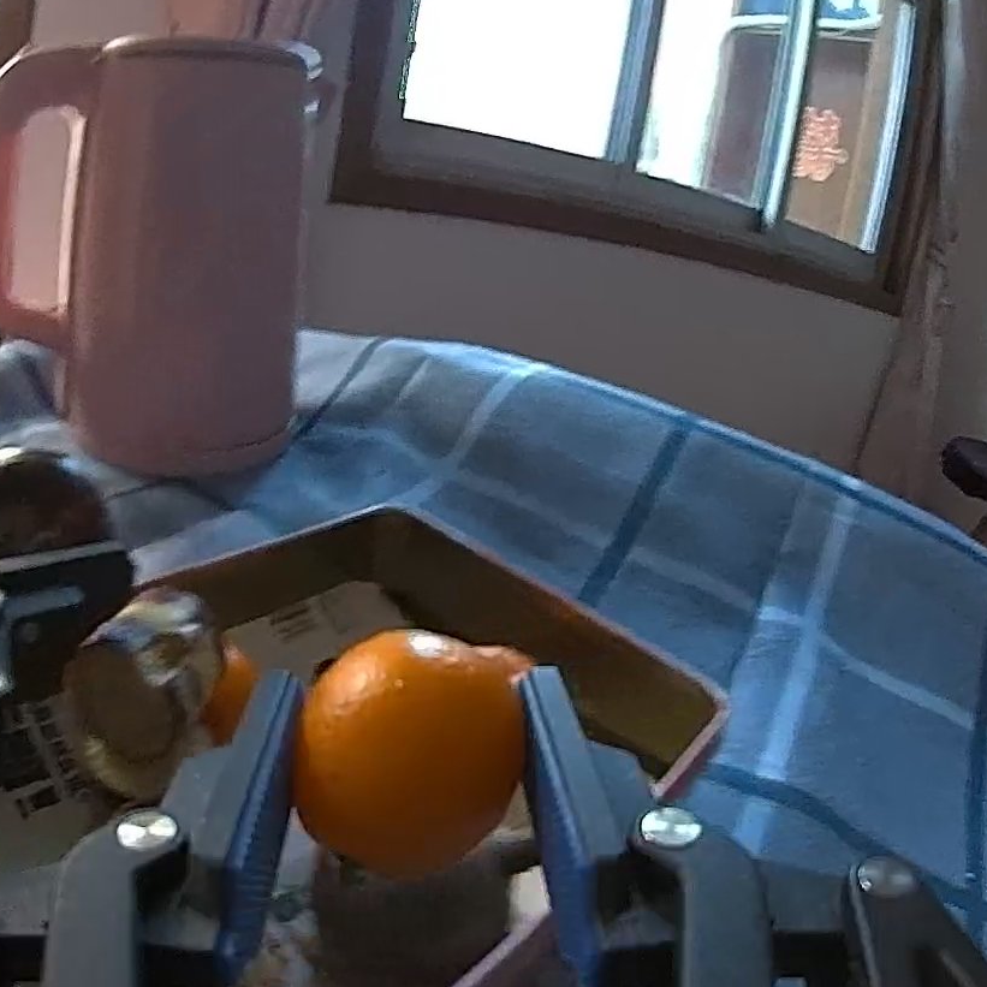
- Suppose the lens is sharp at the distance of the pink kettle. Is the large orange near x=408, y=773 blurry from being behind the focus or in front of the focus?
- in front of the focus
- To touch the large orange near x=408, y=773, would the camera have to travel farther than the pink kettle is from it?
- no
- Scanned at equal distance, which of the pink kettle or the large orange near x=408, y=773 would fill fewer pixels of a time-of-flight sensor's image?
- the large orange
- After turning the image 90 degrees counterclockwise, is the pink kettle below or above the large orange near x=408, y=773?
- below
- If this photo were printed on thin paper and held up to a light, would the pink kettle look to the left or right of the large orange near x=408, y=773 when seen from the front?
- left
- Looking at this photo's reflection in a mirror, which side of the picture is the tray near x=293, y=600 on, right or left?
- right
